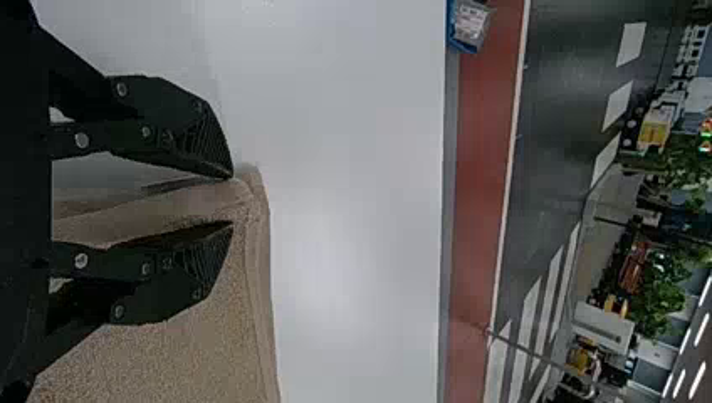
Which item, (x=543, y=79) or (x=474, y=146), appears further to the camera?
(x=543, y=79)

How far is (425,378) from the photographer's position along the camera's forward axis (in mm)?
509

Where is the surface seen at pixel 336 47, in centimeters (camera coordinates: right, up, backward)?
(-1.4, 10.7, -25.4)

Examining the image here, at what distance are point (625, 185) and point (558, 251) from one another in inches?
168.94

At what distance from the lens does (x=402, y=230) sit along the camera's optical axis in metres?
0.371

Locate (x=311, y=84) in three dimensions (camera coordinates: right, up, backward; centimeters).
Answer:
(-3.0, 7.8, -24.6)

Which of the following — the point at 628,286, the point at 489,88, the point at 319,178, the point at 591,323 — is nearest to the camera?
the point at 319,178

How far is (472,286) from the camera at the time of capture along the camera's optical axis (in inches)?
115.99

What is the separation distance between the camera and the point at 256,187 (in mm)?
232

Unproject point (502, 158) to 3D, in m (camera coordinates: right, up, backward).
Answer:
(1.128, 0.317, -2.789)

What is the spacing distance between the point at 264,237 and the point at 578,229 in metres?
6.430

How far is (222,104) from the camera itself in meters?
0.203

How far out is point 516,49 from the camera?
2.548m

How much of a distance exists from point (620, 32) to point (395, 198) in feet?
20.134

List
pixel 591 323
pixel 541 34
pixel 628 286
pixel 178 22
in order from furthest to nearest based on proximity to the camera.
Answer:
pixel 628 286
pixel 591 323
pixel 541 34
pixel 178 22

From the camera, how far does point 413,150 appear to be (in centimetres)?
35.5

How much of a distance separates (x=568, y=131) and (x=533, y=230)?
1.190 m

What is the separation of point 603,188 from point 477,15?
240.69 inches

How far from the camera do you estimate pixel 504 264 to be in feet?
10.975

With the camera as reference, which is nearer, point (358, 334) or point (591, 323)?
point (358, 334)

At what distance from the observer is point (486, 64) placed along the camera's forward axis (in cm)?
227.4

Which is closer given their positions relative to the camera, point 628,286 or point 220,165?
point 220,165

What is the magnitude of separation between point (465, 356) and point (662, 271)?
9401 millimetres
